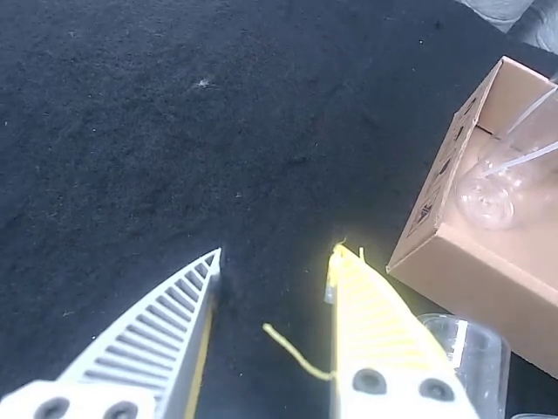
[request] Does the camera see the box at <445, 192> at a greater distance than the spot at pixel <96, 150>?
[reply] No.
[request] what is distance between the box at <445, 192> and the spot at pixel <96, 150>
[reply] 18.6 cm.
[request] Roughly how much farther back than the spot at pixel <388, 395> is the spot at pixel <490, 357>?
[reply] 9.3 cm.
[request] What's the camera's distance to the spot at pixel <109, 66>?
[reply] 26.1 cm.
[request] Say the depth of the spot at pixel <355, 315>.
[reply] 9.9 cm.
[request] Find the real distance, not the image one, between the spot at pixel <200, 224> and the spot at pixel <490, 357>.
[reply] 14.6 cm.
